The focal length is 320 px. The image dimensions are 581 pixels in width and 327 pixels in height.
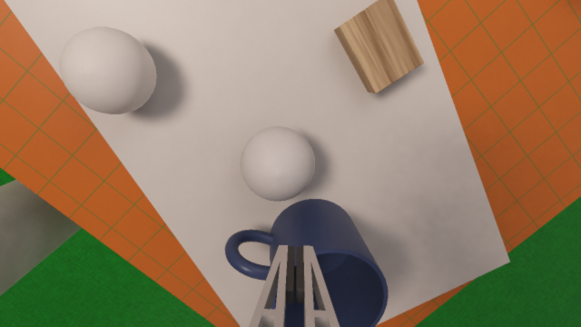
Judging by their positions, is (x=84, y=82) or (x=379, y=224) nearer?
(x=84, y=82)

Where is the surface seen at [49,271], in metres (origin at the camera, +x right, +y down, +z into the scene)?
(-0.834, 0.372, 1.091)

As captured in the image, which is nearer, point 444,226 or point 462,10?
point 462,10

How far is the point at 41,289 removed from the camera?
3.634 feet

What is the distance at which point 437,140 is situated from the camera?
10.82 inches

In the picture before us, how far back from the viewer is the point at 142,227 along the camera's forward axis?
0.912ft

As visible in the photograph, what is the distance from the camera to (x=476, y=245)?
307 mm

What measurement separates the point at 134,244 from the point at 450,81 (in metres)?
0.307

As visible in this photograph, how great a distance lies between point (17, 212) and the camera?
0.304 meters

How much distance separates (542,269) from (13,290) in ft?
6.437

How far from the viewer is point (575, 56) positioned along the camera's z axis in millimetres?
263

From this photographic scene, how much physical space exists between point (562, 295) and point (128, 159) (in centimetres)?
169.3

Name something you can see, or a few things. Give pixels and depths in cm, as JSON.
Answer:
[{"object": "mug", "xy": [339, 271], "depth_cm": 29.2}, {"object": "ball", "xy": [277, 163], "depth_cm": 21.2}, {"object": "block", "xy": [379, 45], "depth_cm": 22.9}]

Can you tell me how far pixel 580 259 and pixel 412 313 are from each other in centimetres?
138.0

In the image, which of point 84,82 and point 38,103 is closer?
point 84,82

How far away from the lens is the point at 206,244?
0.287 meters

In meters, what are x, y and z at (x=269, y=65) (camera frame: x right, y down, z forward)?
(-0.017, -0.077, 0.248)

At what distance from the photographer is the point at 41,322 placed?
3.752ft
